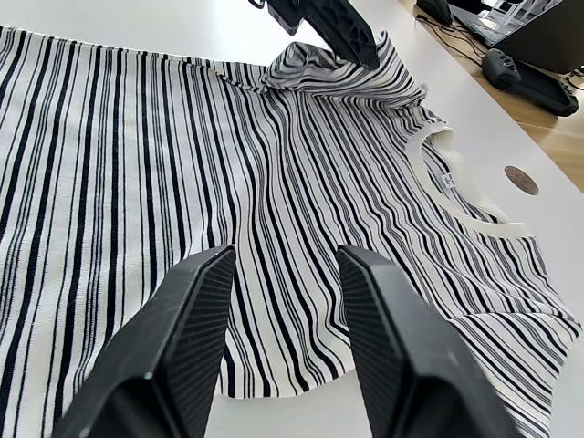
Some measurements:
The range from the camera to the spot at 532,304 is 221 mm.
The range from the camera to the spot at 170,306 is 64 mm.
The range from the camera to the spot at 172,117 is 233 mm.
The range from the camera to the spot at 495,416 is 44 mm.
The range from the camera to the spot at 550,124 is 537 mm.
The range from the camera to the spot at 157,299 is 66 mm.
